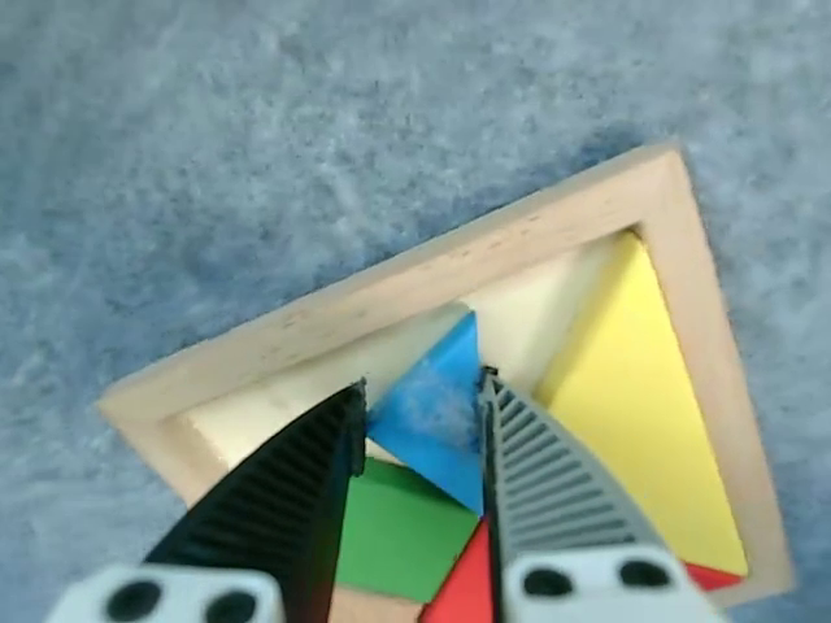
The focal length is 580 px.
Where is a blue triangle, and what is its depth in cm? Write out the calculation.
Location: (422, 421)
Edges: (370, 415), (474, 413)
Apparent size = sqrt((474 - 370)^2 + (415 - 413)^2) = 104 px
Actual size ≈ 2.1 cm
Depth = focal length * actual size / apparent size = 580 * 2.1 / 104 = 11.7 cm
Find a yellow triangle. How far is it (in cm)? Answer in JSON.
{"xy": [618, 386], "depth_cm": 11.3}
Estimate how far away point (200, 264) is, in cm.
11.5
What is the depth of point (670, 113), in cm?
9.9
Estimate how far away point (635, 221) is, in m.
0.10
